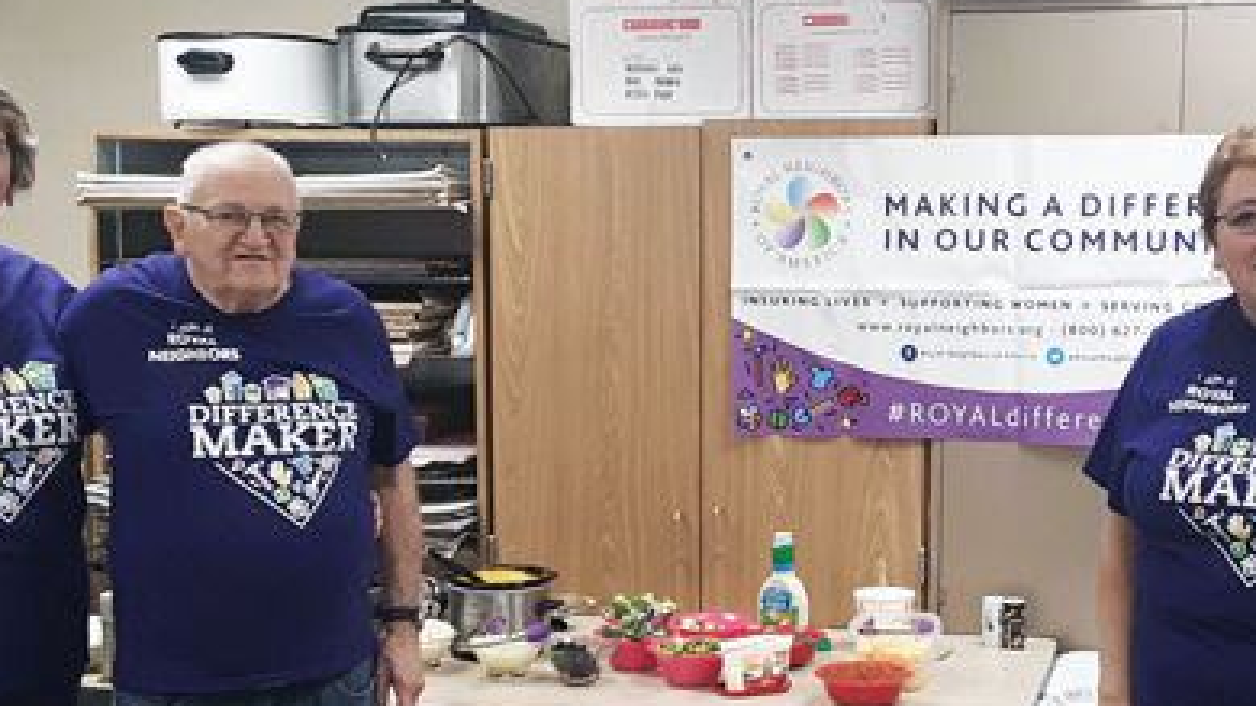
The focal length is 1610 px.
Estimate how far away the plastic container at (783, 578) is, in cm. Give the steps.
Endpoints: (782, 530), (782, 626)
Real size ≈ 19.7 cm
Size in pixels = 626 - 530 = 96 px
Depth = focal length · real size / size in pixels = 1610 · 19.7 / 96 = 330.4 cm
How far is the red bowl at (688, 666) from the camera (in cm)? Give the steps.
Endpoints: (657, 663), (722, 663)
Real size ≈ 12.2 cm
Size in pixels = 722 - 657 = 65 px
Depth = focal length · real size / size in pixels = 1610 · 12.2 / 65 = 302.2 cm
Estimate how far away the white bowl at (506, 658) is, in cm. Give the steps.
Endpoints: (473, 650), (540, 647)
Real size ≈ 12.8 cm
Size in pixels = √((540 - 473)² + (650 - 647)²) = 67 px
Depth = focal length · real size / size in pixels = 1610 · 12.8 / 67 = 307.6 cm
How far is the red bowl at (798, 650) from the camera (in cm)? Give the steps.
Endpoints: (749, 636), (829, 638)
Real size ≈ 16.0 cm
Size in pixels = √((829 - 749)² + (638 - 636)²) = 80 px
Depth = focal length · real size / size in pixels = 1610 · 16.0 / 80 = 322.0 cm
